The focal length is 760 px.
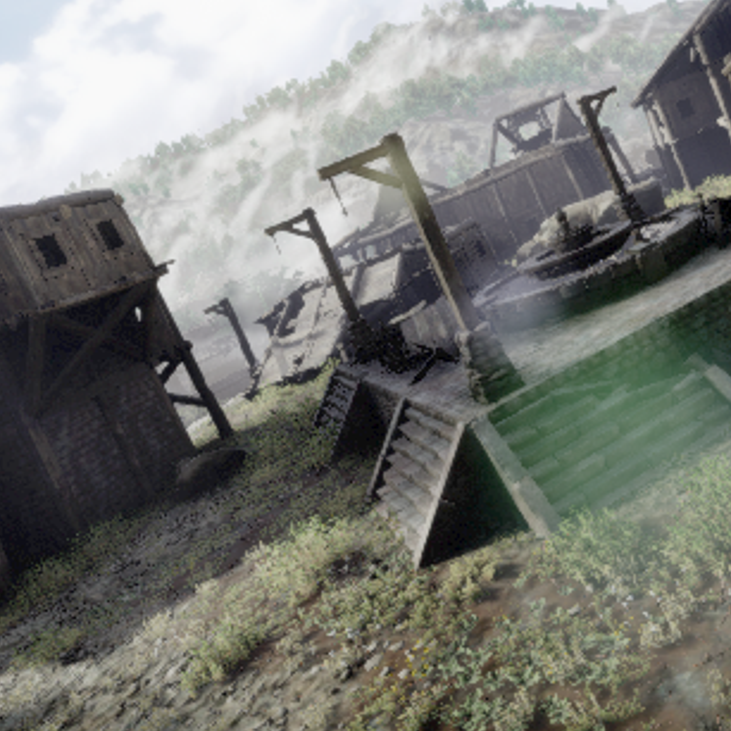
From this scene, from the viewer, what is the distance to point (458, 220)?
155ft

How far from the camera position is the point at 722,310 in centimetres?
1299

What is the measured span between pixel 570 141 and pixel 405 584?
36.2 m

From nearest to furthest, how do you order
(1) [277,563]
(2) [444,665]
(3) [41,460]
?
1. (2) [444,665]
2. (1) [277,563]
3. (3) [41,460]

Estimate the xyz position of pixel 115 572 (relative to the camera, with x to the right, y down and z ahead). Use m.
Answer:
(-5.73, 4.64, 19.74)

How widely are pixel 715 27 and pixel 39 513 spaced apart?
3823cm

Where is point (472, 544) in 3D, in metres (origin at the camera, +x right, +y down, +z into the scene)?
(1.70, 2.61, 12.09)

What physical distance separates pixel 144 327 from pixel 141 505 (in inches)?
225

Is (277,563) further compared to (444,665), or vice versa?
(277,563)

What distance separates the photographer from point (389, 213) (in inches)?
2084

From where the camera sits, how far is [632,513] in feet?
34.7

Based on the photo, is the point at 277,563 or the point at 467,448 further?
the point at 277,563

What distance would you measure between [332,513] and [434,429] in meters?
3.44

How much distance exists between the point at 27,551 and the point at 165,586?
32.2ft

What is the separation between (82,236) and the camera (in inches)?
939

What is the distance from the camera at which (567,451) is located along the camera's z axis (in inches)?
462

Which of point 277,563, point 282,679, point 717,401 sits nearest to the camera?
point 282,679

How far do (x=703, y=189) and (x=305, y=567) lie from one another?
3292 centimetres

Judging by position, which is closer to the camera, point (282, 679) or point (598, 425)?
point (282, 679)

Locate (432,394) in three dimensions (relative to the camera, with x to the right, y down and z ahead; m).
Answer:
(1.40, 0.47, 15.42)

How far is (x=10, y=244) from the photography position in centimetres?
2170

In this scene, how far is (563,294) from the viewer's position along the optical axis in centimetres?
1621

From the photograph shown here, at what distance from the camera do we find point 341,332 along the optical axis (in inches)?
1348
